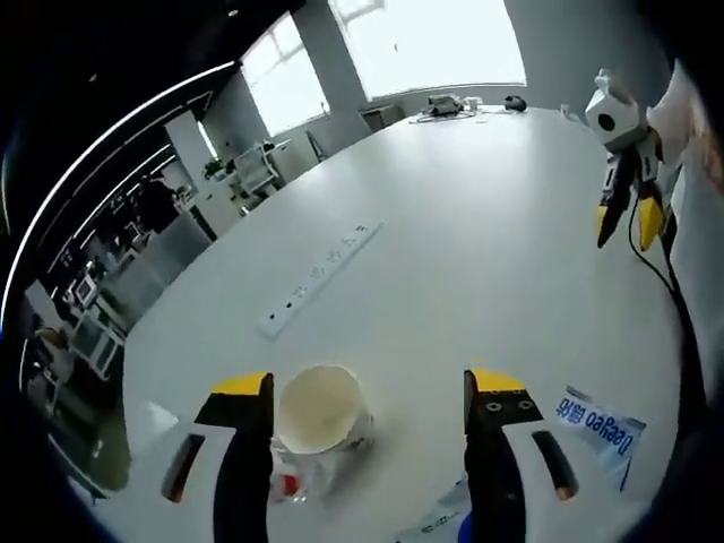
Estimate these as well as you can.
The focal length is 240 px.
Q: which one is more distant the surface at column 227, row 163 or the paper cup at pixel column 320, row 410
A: surface at column 227, row 163
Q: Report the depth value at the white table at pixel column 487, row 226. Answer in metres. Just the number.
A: 0.350
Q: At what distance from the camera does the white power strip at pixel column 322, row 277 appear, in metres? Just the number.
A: 0.380
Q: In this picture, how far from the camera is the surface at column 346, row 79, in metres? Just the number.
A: 2.160
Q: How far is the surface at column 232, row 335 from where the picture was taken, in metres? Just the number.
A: 0.341
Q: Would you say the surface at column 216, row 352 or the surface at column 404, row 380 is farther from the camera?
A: surface at column 216, row 352
